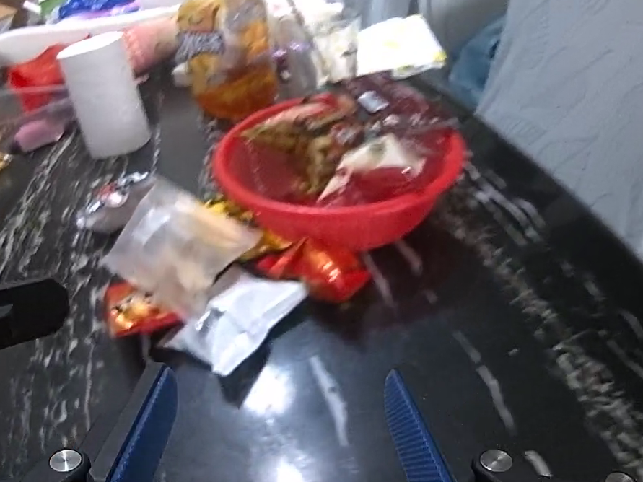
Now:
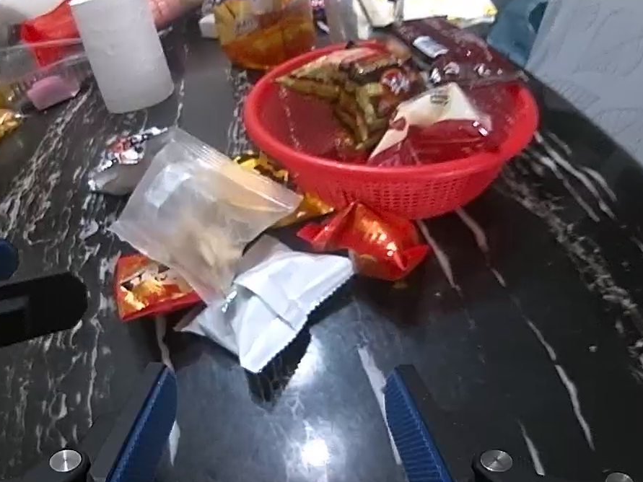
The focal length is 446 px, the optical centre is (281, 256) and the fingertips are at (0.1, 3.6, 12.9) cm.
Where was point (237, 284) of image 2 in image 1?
[210, 306]
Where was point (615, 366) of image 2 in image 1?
[534, 366]
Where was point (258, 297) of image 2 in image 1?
[227, 315]
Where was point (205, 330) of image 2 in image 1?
[183, 345]
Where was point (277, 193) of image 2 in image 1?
[242, 231]
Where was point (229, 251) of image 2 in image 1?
[202, 280]
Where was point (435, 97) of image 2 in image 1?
[374, 147]
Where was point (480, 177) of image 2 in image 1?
[412, 214]
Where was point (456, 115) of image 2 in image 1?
[389, 163]
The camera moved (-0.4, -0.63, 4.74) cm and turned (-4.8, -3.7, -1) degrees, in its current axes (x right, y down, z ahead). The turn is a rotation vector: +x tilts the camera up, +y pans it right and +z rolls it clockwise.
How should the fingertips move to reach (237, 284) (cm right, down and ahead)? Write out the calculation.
In image 1: (210, 306)
Lens distortion: small
Without the rotation = (210, 306) rotated by (4.8, 3.7, 1) degrees = (239, 267)
Disparity in y = 267 − 284 = -17 px
Pixels from centre = 267 − 256 = 11 px
Depth = (focal length × move down − pixels from centre × move ahead) / disparity = (446 × (-0.63) − 11 × 4.74) / (-17) = (-280.98 − 52.14) / (-17) = -333.12 / (-17) = 19.6 cm
Right of the camera = (x − centre x) × depth / focal length = (237 − 281) × 19.6 / 446 = -1.9 cm
Down from the camera = (y − centre y) × depth / focal length = (284 − 256) × 19.6 / 446 = 1.2 cm
From the fingertips = (right, down, depth) − fingertips = (-1.9, 1.2, 19.6) − (0.1, 3.6, 12.9) = (-2.0, -2.4, 6.7) cm
Between the fingers? no
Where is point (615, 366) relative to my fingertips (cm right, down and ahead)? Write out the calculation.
In image 1: (534, 366)
Lens distortion: too large to triangulate
Depth ≈ 16.6 cm
Right of the camera ≈ 16.2 cm
Down from the camera ≈ 5.3 cm
From the fingertips = (right, down, depth) − fingertips = (16.2, 5.3, 16.6) − (0.1, 3.6, 12.9) = (16.1, 1.7, 3.7) cm
Between the fingers? no
